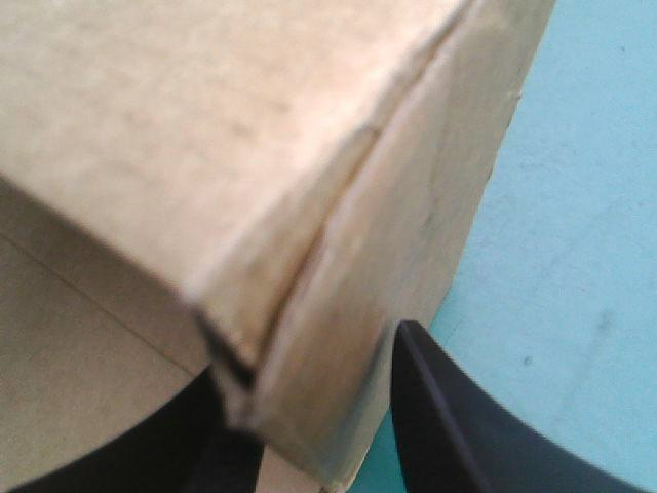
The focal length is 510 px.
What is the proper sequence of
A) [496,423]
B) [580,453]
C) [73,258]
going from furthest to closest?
[73,258]
[580,453]
[496,423]

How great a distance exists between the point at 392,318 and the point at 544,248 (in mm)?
142

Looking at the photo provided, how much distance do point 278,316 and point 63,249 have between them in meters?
0.24

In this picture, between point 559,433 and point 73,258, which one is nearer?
point 559,433

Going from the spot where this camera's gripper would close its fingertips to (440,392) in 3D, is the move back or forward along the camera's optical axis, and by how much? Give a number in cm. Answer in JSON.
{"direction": "back", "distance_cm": 3.6}

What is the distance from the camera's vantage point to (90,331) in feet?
0.82

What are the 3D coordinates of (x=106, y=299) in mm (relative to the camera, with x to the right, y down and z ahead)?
(-111, 38, 256)

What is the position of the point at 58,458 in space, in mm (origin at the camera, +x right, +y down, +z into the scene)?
(-121, 106, 229)

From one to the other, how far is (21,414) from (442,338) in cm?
19.9

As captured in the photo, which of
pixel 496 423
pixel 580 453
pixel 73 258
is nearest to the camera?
pixel 496 423

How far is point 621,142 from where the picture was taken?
252 mm

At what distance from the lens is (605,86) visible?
264 mm

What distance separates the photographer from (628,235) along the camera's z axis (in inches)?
9.24

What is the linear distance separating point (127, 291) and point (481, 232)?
0.18 meters

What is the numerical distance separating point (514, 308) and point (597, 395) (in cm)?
4.7

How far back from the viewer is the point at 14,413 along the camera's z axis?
0.785 feet

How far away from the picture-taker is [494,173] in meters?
0.25

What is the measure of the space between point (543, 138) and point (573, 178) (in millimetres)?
25

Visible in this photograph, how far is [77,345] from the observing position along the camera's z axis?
0.25m

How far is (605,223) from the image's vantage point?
23.8 cm

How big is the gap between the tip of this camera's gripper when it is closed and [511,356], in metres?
0.13

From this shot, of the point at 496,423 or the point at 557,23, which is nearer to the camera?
the point at 496,423

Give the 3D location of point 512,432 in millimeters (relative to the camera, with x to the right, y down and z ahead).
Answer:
(27, 31, 75)

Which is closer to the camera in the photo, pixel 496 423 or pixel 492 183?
pixel 496 423

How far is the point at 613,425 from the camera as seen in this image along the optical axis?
208 mm

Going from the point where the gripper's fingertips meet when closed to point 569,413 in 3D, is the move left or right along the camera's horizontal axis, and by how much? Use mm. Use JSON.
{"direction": "right", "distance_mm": 98}

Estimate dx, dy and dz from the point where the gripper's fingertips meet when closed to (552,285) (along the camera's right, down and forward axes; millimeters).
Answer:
(100, -4, 109)
